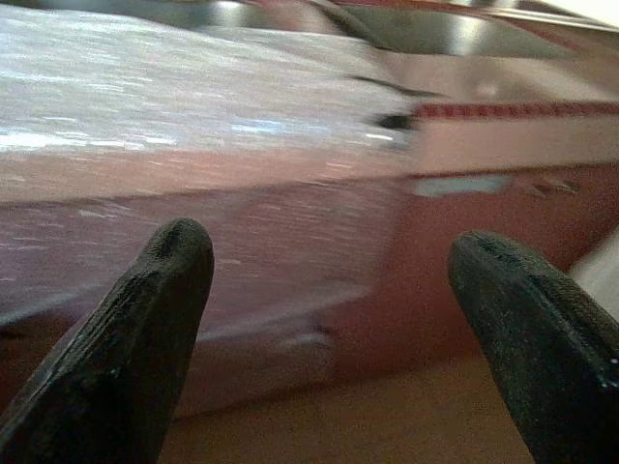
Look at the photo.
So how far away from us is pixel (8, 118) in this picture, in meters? ~0.273 meters
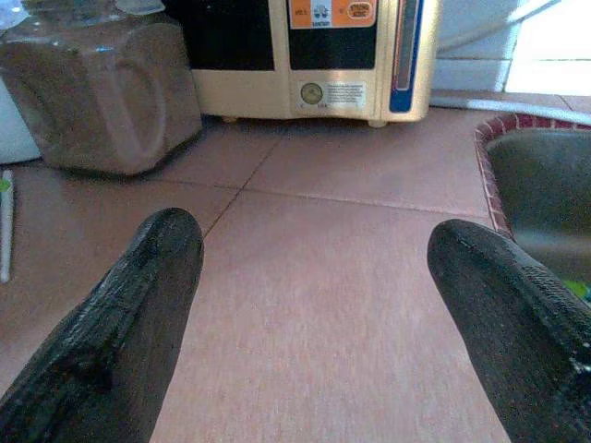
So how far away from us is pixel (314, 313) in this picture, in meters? ~0.192 meters
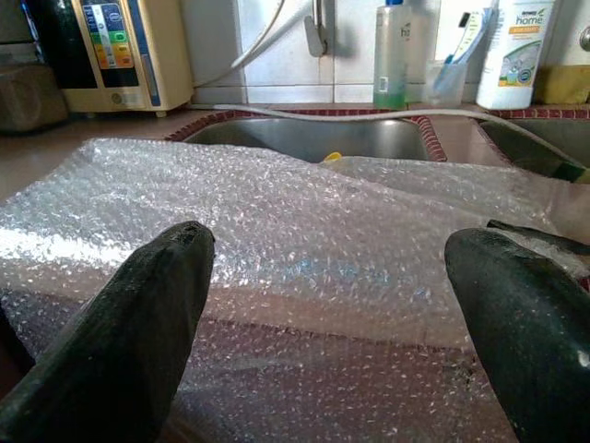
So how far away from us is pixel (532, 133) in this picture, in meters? ~0.613 meters
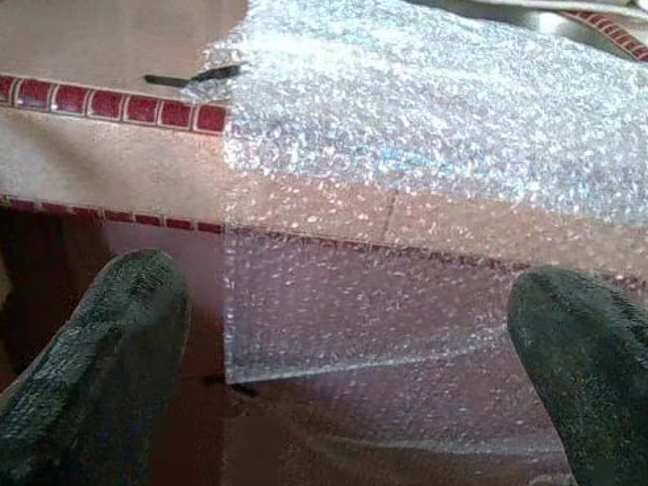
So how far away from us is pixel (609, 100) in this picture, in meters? ~0.355 meters
